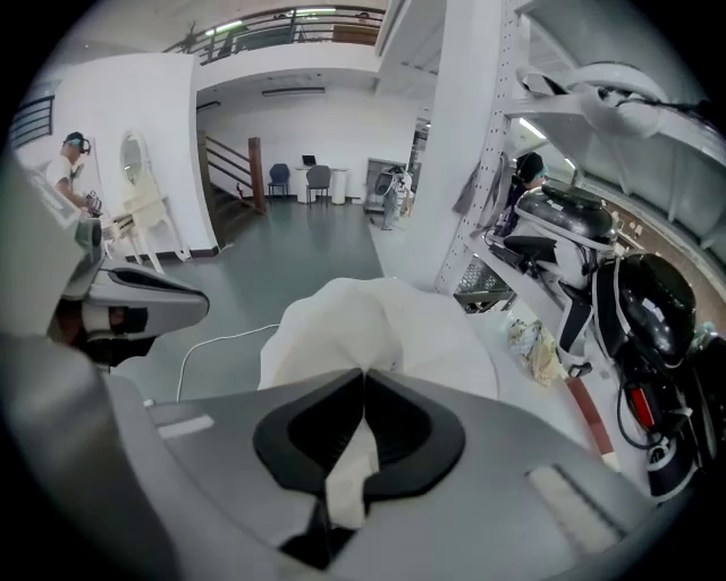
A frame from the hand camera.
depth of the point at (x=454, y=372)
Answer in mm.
405 mm

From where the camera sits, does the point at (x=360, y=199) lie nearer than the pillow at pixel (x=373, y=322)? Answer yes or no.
No

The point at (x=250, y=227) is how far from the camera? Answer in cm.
204.5 cm

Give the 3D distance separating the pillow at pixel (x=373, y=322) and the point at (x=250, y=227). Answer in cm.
236.0 cm

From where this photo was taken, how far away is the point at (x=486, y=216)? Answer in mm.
452 mm

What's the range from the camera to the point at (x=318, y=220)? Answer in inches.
96.9 in

